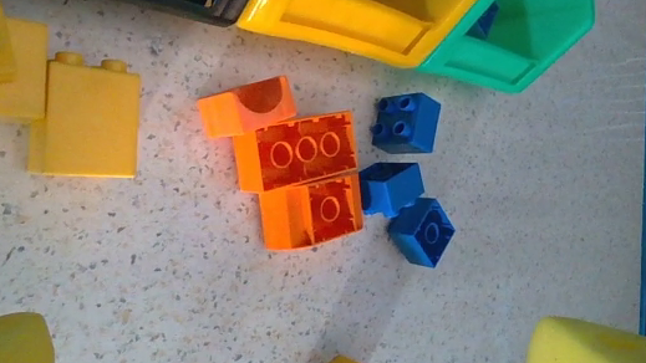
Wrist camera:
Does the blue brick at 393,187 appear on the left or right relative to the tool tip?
Right
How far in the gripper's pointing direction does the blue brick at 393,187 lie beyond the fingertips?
0.17 m
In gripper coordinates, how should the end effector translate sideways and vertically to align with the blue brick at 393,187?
Right by 0.06 m and down by 0.06 m
